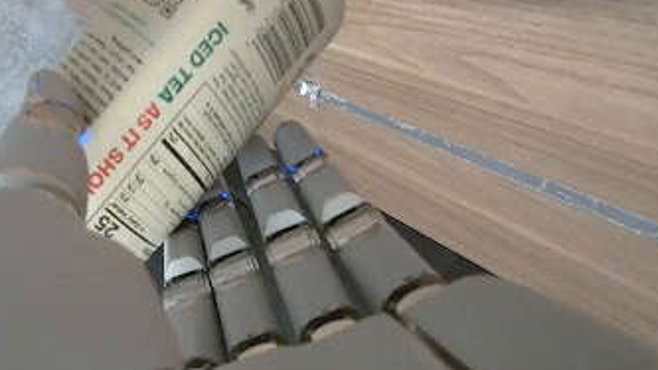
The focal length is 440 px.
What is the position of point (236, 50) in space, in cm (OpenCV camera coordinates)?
(-2.7, -3.5, 12.7)

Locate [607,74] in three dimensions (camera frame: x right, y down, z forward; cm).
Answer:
(10.4, -3.8, 21.9)

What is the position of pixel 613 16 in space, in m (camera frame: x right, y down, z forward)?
(0.093, -0.051, 0.195)

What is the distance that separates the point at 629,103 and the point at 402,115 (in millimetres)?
147

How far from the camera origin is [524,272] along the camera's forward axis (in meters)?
0.497

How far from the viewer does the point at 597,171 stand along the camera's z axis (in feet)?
0.916

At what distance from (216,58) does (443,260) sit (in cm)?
50.1

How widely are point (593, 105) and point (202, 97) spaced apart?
185 mm

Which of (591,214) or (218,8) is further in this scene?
(591,214)

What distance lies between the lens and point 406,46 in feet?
0.907

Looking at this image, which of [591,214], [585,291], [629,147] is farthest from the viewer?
[585,291]

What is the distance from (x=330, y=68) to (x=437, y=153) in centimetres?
10.0

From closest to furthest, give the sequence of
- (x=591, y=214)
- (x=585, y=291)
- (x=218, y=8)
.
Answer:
(x=218, y=8), (x=591, y=214), (x=585, y=291)

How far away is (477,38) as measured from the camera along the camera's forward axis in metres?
0.240

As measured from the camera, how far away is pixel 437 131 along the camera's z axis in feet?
1.132

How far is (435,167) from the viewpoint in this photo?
1.311 feet

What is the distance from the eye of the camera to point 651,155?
0.246m

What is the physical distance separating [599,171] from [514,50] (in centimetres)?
8.6

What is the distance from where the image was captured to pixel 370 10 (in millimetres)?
267

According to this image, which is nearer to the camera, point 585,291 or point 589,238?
point 589,238

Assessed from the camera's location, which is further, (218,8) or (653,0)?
(653,0)

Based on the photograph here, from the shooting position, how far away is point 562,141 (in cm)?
27.5

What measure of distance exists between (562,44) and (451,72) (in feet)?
0.210
